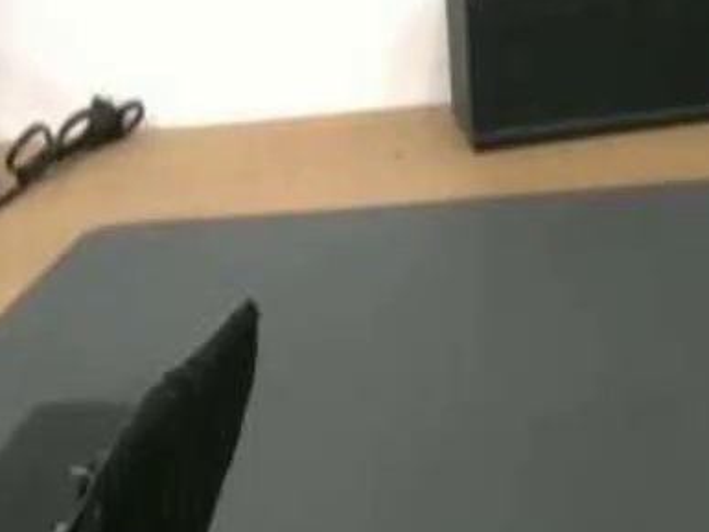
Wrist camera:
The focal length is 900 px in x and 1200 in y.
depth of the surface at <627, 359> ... 37 centimetres
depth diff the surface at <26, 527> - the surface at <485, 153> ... -55 centimetres
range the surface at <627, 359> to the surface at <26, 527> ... 31 centimetres
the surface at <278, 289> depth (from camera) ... 48 centimetres
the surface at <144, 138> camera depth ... 82 centimetres
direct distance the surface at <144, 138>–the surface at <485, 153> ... 32 centimetres
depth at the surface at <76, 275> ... 55 centimetres
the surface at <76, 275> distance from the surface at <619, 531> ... 36 centimetres
